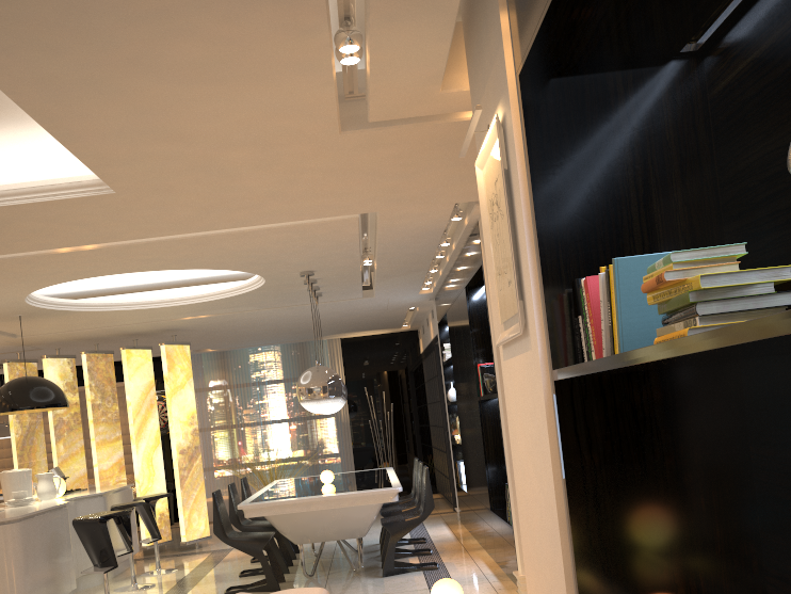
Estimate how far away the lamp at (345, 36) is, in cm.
346.1
